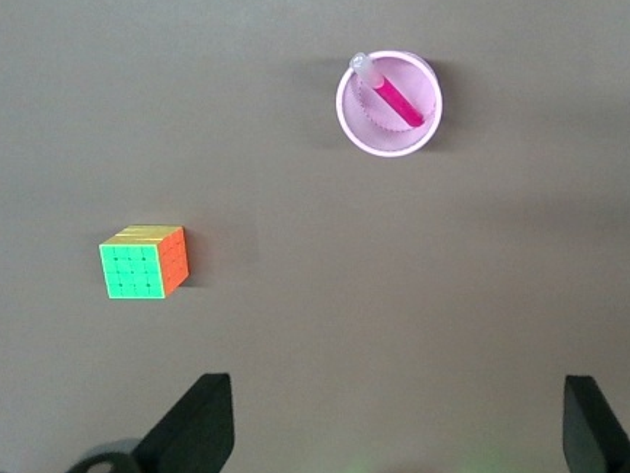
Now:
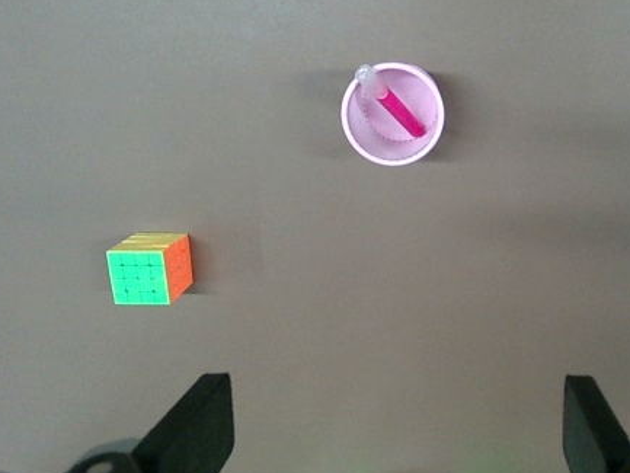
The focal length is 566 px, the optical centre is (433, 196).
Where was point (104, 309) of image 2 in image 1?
[98, 303]
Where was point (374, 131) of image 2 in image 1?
[371, 121]
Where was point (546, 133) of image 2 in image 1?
[547, 122]
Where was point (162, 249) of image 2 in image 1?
[156, 242]
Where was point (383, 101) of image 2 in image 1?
[379, 90]
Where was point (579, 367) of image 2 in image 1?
[581, 359]
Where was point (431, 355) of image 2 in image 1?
[430, 348]
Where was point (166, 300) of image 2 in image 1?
[161, 294]
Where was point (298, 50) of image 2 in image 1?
[292, 38]
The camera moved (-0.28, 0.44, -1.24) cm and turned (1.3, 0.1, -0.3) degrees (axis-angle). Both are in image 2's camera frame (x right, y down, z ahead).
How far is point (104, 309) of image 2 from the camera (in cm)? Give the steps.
In image 1: (98, 303)
Lens distortion: small
Without the rotation = (98, 303) rotated by (-1.3, -0.1, 0.3) degrees = (95, 315)
Shift in x = 95 - 104 = -9 px, too small to triangulate
Depth by eye ≈ 64.7 cm
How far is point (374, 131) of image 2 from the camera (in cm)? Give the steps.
In image 1: (371, 121)
Lens distortion: small
Without the rotation = (371, 121) rotated by (-1.3, -0.1, 0.3) degrees = (371, 134)
Shift in x = 371 - 374 = -3 px, too small to triangulate
Depth by eye ≈ 58.1 cm
